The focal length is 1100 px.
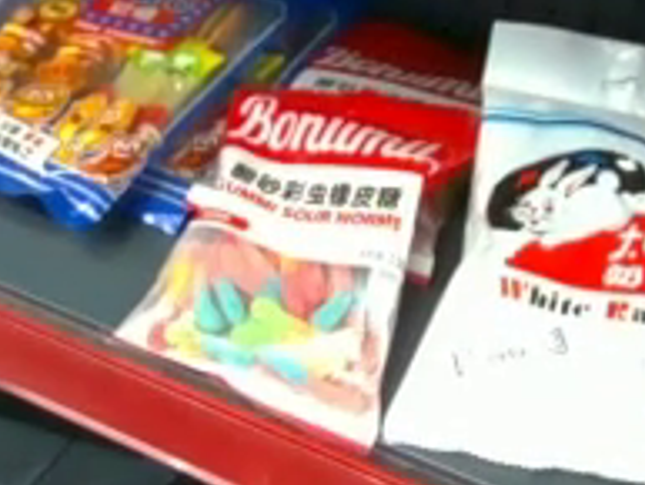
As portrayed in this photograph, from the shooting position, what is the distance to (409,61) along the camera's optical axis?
637mm

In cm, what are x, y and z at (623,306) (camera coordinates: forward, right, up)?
(46.3, 12.7, -2.7)

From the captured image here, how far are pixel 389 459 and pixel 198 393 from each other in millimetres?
90

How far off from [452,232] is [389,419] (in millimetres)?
104

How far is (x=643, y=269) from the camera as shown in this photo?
46.9cm

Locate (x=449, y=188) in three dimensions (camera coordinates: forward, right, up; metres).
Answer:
(0.515, 0.060, 0.024)

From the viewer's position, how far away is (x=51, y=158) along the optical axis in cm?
54.5

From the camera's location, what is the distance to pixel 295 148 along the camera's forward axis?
0.529 meters

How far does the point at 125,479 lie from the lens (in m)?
0.910

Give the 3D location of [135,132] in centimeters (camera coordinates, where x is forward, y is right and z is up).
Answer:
(55.9, -9.5, 5.6)

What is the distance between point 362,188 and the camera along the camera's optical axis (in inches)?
19.75

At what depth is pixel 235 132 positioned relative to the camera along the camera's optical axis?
548mm

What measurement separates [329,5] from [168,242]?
0.194m

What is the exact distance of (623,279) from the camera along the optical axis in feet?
1.537

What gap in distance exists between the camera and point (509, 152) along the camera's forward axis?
1.680 feet

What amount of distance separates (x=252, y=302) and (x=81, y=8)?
237 mm

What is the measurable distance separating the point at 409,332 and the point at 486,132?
107 mm
